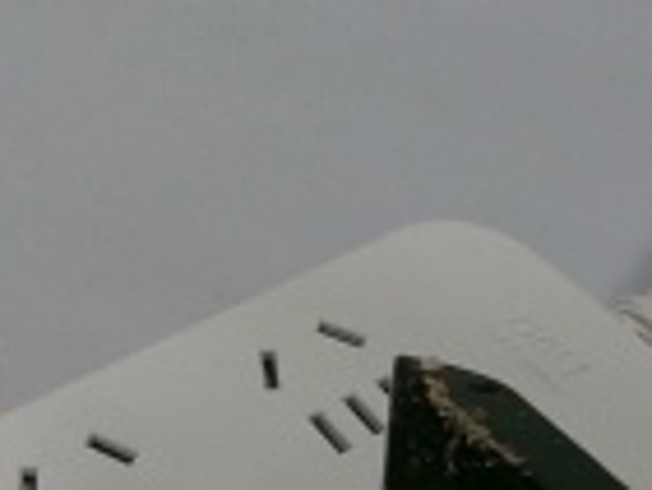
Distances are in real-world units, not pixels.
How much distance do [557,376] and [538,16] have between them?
0.148 m

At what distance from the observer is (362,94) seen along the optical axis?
0.252 metres

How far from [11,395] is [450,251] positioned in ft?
0.266

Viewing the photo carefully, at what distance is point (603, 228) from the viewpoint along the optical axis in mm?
227

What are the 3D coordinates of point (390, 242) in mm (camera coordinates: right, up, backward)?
(10, 0, -174)

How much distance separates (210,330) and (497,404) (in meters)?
0.072

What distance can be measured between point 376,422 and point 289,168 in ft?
0.310

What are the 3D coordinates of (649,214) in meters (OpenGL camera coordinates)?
(0.066, 0.005, -0.231)

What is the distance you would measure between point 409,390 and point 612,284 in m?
0.128

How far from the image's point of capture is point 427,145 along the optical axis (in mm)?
241

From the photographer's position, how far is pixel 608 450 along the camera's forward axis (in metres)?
0.149

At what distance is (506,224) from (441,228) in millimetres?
51

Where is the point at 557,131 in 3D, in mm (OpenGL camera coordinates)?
(50, 25, -249)

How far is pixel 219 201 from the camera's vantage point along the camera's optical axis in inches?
8.69

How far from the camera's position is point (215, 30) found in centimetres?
26.7

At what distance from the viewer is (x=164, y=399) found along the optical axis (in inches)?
5.72

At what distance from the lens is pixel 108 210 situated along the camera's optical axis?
21.5cm

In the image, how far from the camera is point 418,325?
16.1 centimetres
